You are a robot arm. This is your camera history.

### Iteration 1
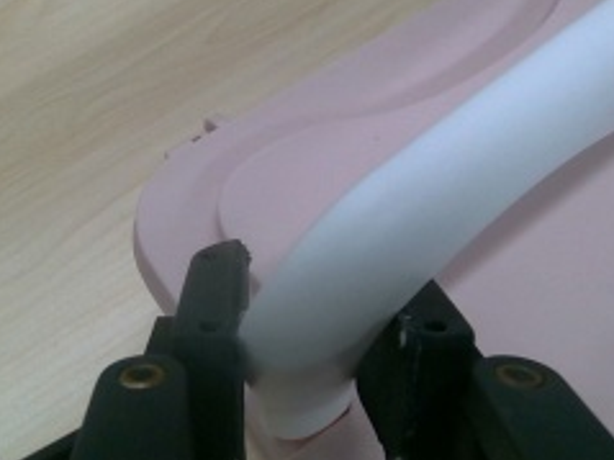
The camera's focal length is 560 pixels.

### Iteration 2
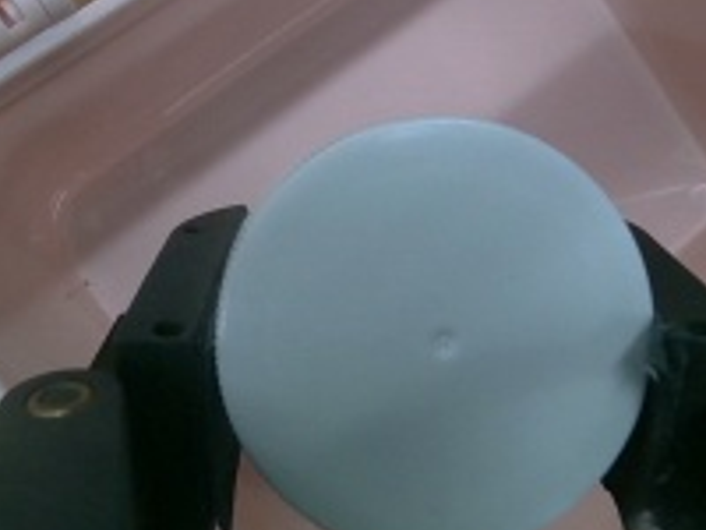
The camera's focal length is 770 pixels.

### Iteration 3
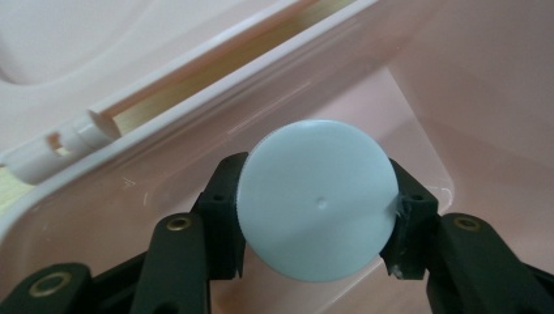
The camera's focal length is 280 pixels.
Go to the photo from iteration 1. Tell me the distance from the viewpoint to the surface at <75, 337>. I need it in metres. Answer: 0.269 metres

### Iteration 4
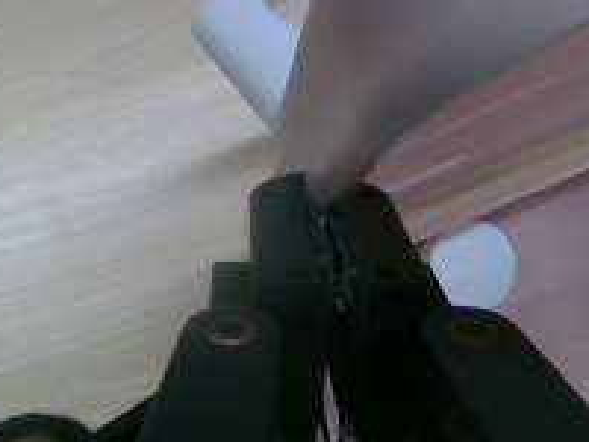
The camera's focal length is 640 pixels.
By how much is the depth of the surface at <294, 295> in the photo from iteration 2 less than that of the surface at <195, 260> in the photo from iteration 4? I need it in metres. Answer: 0.244 metres
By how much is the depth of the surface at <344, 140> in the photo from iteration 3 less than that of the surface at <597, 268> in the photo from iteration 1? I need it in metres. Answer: 0.070 metres
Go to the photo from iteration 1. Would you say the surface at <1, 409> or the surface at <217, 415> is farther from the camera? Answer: The surface at <1, 409>
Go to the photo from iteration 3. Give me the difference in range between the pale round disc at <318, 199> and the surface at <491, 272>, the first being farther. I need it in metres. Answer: 0.022 metres
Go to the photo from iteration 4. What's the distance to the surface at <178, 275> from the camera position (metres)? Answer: 0.320 metres
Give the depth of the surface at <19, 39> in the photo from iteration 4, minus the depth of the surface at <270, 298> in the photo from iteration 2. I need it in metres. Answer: 0.232 metres
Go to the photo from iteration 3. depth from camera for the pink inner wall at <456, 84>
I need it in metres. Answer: 0.179 metres
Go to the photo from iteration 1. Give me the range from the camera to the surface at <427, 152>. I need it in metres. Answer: 0.080 metres
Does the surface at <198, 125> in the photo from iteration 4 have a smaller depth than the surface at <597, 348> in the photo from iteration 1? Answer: No
